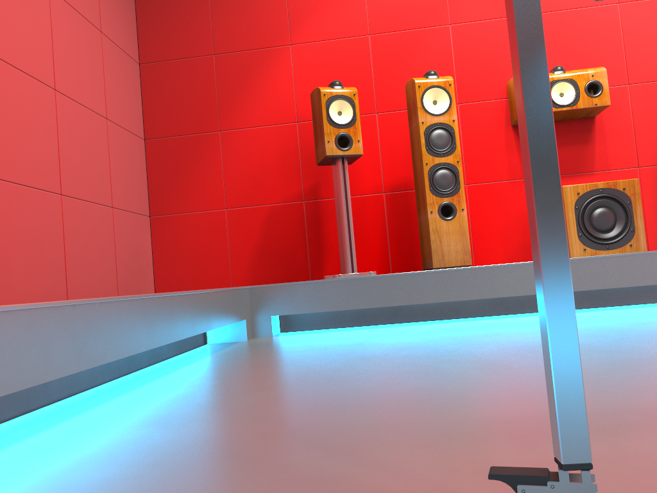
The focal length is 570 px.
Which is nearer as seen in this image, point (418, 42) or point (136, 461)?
point (136, 461)

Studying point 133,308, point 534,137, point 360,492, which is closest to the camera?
point 534,137

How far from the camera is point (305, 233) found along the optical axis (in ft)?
11.6

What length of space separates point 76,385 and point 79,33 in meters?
2.13

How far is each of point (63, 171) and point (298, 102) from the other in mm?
1493

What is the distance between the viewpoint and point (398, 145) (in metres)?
3.51

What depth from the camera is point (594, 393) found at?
3.40ft

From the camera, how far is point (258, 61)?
11.9 feet

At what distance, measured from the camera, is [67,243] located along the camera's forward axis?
8.73ft

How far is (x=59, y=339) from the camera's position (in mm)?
1147

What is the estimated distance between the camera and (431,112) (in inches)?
116

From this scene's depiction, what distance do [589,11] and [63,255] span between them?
3254 millimetres

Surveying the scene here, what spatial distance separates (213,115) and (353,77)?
0.92 meters

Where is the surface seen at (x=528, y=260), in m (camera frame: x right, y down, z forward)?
(1.19, 0.09, 3.39)

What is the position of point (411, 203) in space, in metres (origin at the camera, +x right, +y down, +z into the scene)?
(0.51, -0.26, 3.48)

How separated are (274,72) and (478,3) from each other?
1.33 m

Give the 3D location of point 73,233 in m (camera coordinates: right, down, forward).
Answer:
(-1.22, -0.06, 2.72)

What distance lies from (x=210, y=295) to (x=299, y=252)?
1.42 metres

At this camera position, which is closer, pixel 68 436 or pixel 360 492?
pixel 360 492

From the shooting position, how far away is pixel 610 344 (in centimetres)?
160

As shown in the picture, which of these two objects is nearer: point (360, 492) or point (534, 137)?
point (534, 137)

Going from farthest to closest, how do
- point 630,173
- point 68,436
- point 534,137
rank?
1. point 630,173
2. point 68,436
3. point 534,137

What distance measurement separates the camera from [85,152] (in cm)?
290
